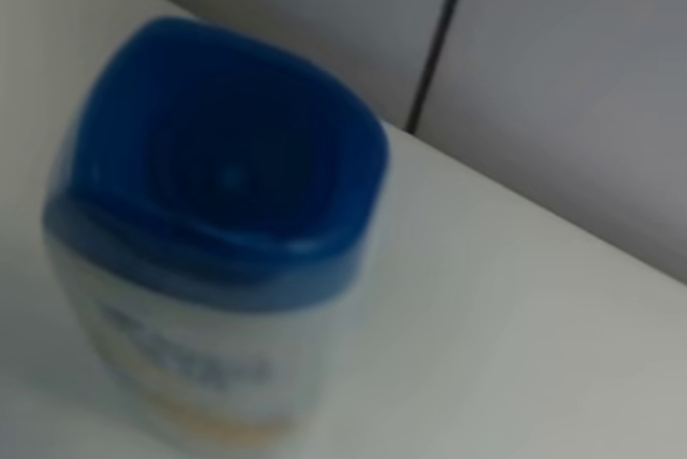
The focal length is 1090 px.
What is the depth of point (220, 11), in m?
0.337
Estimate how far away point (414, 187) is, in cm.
32.2
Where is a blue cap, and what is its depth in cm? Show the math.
Location: (223, 167)
Opposite edges: (180, 299), (265, 46)
Size in pixels = sqrt((265 - 180)^2 + (299 - 46)^2) = 267 px
True size: about 3.7 cm
Depth = focal length * true size / size in pixels = 1090 * 3.7 / 267 = 15.1 cm
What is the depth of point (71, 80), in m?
0.325
